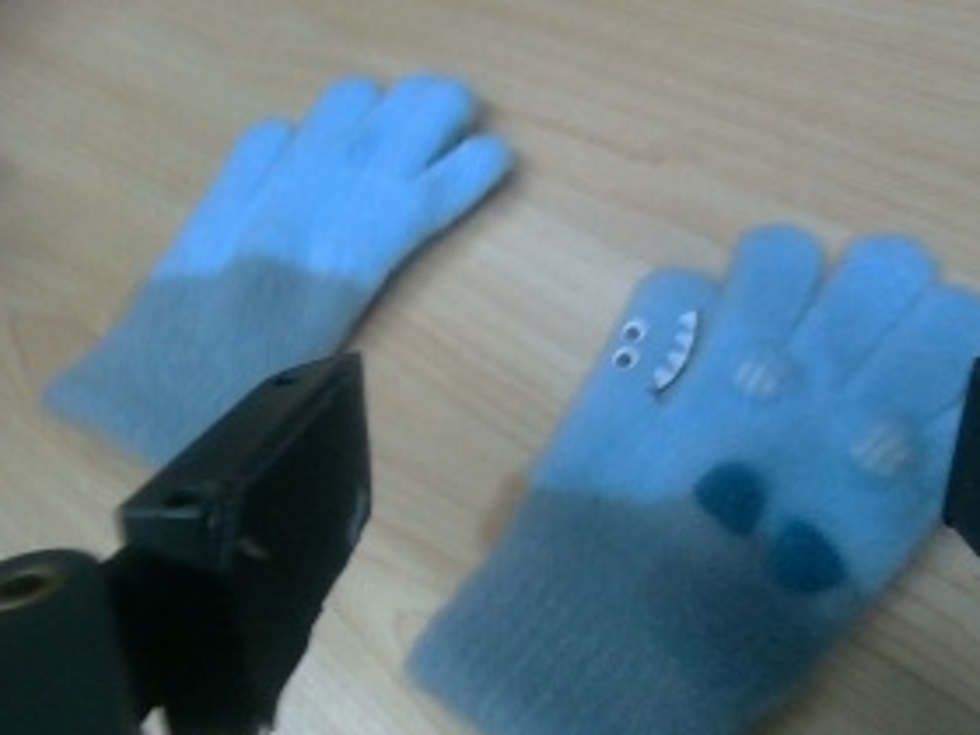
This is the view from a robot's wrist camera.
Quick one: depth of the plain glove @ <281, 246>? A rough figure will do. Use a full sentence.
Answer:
In camera coordinates, the plain glove @ <281, 246> has a depth of 20 cm.
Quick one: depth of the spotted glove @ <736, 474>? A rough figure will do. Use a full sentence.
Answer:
In camera coordinates, the spotted glove @ <736, 474> has a depth of 16 cm.
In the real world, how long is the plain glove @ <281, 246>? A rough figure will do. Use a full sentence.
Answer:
The physical length of the plain glove @ <281, 246> comes to roughly 13 cm.
